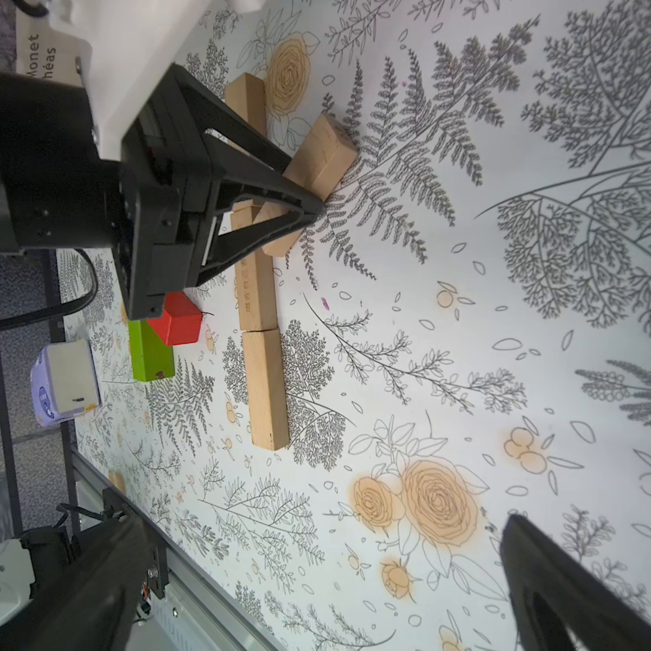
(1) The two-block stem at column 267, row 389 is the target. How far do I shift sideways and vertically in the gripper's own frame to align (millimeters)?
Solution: 36 mm to the left and 54 mm down.
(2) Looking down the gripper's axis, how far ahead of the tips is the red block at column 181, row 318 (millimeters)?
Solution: 212 mm.
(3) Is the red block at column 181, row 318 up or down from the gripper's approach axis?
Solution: Down.
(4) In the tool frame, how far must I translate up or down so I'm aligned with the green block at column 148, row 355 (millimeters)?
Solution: 88 mm down.
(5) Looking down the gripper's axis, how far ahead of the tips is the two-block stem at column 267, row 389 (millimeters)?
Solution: 136 mm.
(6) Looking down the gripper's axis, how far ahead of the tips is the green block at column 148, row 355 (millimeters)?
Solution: 235 mm.
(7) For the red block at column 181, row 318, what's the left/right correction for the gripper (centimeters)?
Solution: 11.7 cm to the left.
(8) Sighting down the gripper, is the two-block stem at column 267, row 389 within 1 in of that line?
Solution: No.
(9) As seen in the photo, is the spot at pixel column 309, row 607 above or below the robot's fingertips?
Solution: Below.
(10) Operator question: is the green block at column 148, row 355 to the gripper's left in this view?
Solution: Yes.
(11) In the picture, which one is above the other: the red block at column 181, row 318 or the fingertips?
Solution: The red block at column 181, row 318.
